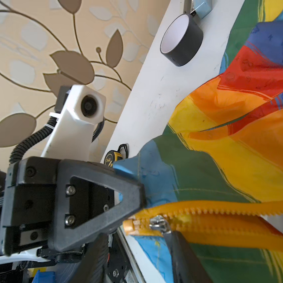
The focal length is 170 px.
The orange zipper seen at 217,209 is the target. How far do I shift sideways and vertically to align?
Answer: right 5.0 centimetres; up 0.7 centimetres
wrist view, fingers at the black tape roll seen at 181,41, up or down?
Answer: up
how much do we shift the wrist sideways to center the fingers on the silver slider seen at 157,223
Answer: right 1.4 centimetres
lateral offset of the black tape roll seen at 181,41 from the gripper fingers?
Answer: right 9.4 centimetres
